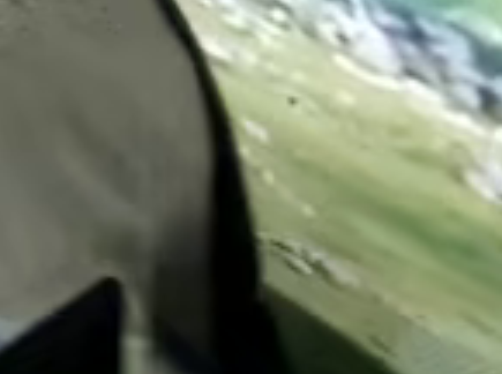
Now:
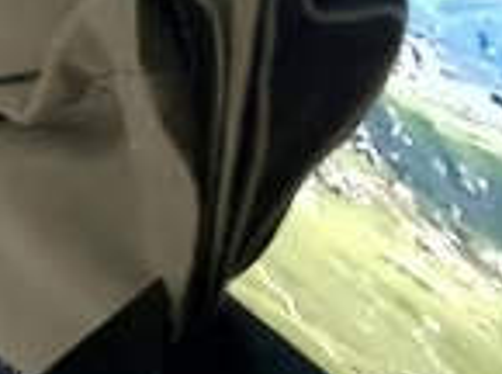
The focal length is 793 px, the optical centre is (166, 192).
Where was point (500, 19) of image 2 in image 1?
out of view
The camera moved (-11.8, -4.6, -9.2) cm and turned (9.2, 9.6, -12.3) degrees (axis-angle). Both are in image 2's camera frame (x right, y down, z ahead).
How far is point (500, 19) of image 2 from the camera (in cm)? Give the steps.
Same point in image 1: out of view, so can't triangulate
Estimated depth ≈ 21.5 cm
